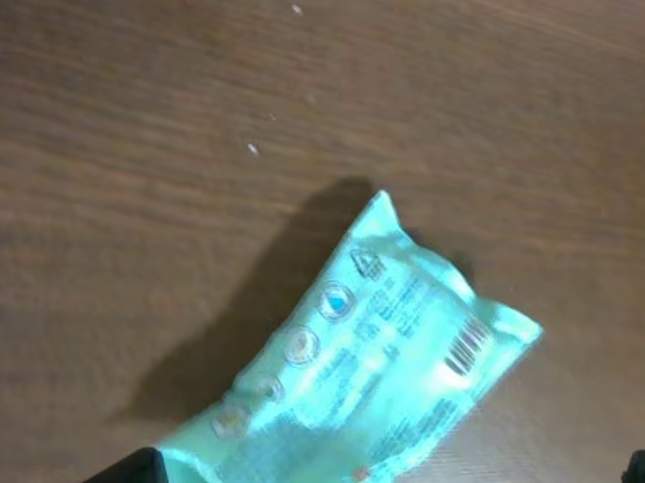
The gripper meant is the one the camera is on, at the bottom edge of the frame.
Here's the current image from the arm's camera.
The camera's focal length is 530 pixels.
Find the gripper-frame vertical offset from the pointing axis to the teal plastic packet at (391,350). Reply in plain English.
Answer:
The TCP, moving up or down in the gripper's frame to center on the teal plastic packet at (391,350), needs to go 2.2 centimetres down.
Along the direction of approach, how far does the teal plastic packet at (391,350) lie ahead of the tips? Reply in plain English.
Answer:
The forward distance from the fingertips along the tool axis to the teal plastic packet at (391,350) is 8.1 centimetres.
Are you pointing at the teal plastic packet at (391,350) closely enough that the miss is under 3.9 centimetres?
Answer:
Yes
